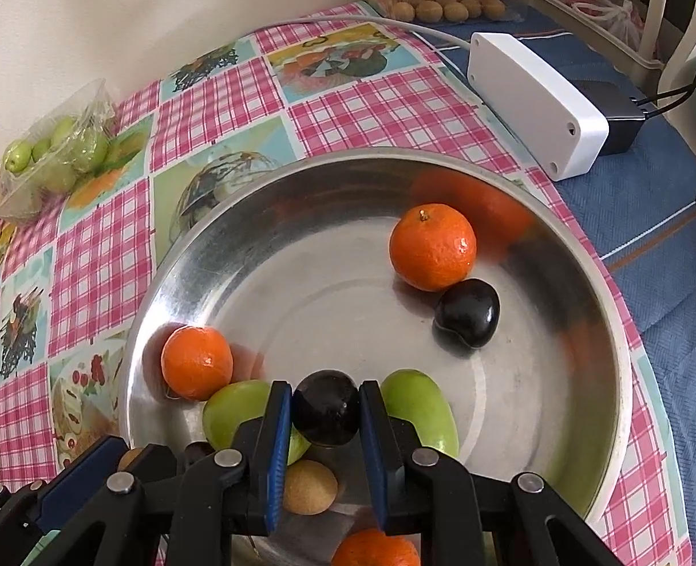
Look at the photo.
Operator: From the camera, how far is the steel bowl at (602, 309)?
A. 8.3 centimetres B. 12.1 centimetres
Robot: B
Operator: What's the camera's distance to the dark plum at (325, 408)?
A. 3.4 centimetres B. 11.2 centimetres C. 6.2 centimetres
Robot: B
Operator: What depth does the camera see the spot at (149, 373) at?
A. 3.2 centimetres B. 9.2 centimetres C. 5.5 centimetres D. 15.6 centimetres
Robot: D
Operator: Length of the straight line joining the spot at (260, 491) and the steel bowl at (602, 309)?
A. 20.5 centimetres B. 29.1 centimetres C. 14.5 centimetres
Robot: C
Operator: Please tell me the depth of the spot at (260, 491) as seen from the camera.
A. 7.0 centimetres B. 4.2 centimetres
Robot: A
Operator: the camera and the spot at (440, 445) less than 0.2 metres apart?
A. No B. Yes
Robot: B
